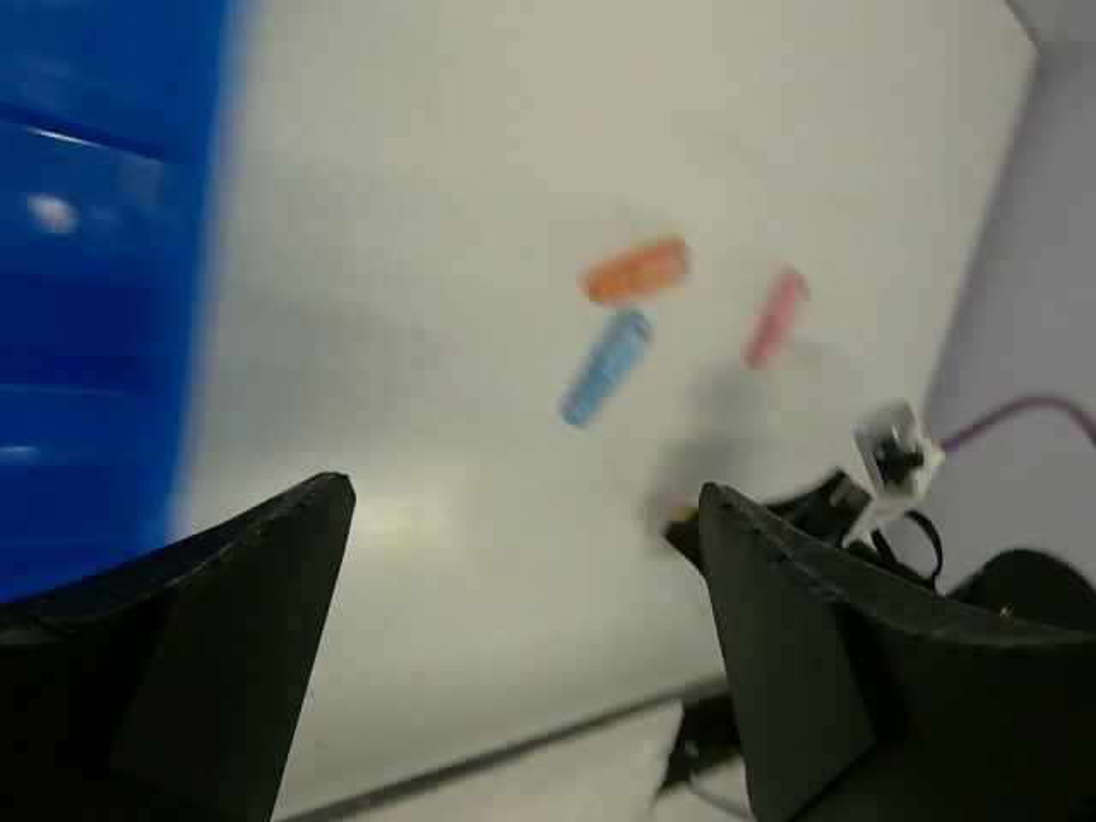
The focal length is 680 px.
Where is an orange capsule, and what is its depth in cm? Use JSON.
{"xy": [653, 266], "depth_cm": 43.3}
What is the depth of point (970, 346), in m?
0.806
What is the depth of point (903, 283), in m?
0.671
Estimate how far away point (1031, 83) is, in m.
0.727
